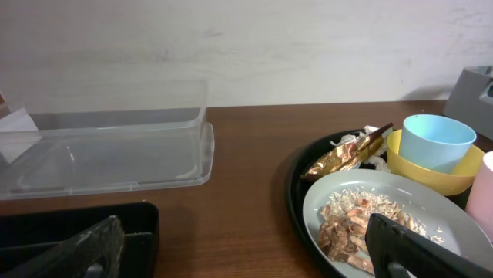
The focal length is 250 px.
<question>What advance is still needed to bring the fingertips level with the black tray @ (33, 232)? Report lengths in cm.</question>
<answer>approximately 13.5 cm</answer>
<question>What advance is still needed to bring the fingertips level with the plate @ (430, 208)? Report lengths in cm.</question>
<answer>approximately 17.6 cm</answer>
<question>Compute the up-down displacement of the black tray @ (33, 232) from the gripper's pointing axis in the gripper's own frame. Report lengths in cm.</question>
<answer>14.5 cm down</answer>
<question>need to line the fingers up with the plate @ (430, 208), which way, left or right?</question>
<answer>right</answer>
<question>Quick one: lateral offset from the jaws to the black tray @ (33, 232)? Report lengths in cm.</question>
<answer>24.3 cm left</answer>
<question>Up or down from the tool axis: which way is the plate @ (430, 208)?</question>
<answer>down</answer>
